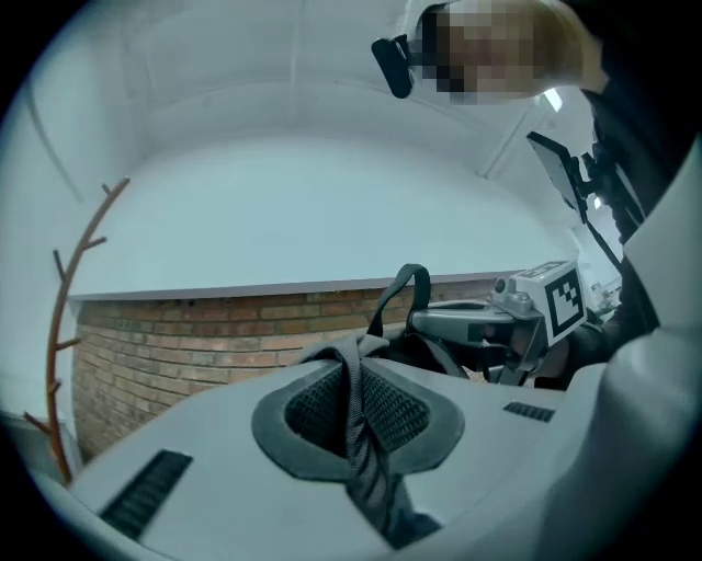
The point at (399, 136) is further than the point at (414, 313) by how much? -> The point at (399, 136) is 1.300 metres farther back.
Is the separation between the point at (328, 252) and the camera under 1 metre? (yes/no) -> Yes.
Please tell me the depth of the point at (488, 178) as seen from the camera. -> Estimated at 1.648 metres.
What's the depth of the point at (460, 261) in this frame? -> Depth: 0.715 metres.
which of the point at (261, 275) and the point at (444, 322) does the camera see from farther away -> The point at (261, 275), it's more distant.
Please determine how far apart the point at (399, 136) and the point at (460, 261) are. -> About 1.687 metres apart.
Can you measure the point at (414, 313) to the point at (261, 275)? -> About 0.506 metres.
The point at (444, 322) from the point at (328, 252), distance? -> approx 0.506 metres
